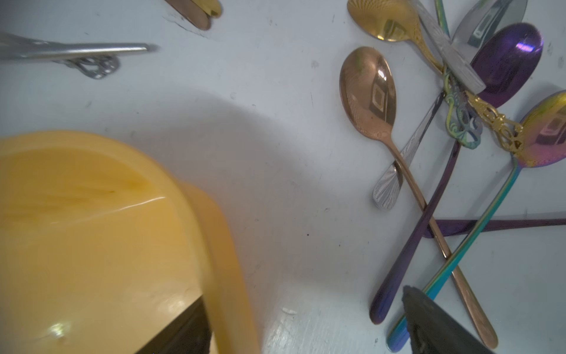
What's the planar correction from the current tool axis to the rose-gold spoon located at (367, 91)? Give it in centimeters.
The gripper should go 4.7 cm right and 7.9 cm up.

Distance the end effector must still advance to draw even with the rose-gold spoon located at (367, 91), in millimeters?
Around 92 mm forward.

